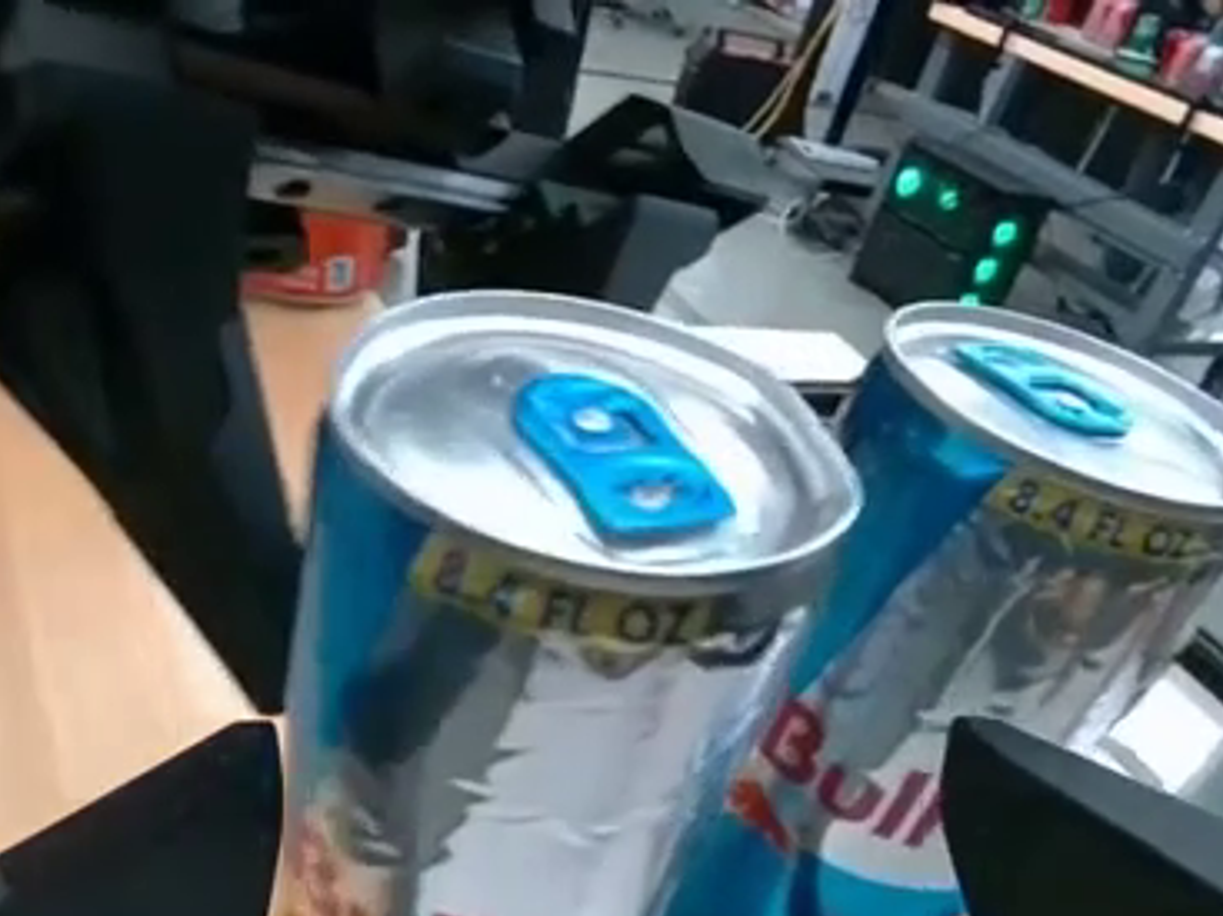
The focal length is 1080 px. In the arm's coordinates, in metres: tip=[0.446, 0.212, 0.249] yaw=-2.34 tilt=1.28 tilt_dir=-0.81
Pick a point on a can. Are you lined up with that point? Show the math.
Can: at (558, 767)
Spot straight below the gripper: (624, 782)
Gap right in the picture ≈ -0.007 m
Gap up in the picture ≈ -0.003 m
Picture right, in the arm's axes = (cos(yaw), sin(yaw)) = (cos(-2.34), sin(-2.34)) = (-0.696, -0.718)
Picture up, in the arm's axes = (-sin(yaw), cos(yaw)) = (0.718, -0.696)
Move = gap right × picture right + gap up × picture up = -0.007 × (-0.696, -0.718) + (-0.003) × (0.718, -0.696) = (0.003, 0.007) m
Goal = tip + move = (0.446, 0.212) + (0.003, 0.007) = (0.449, 0.219) m
Distance to move = √(0.003² + 0.007²) = 0.008 m
Lined up (within 0.02 m)? 0.008 < 0.02, so yes
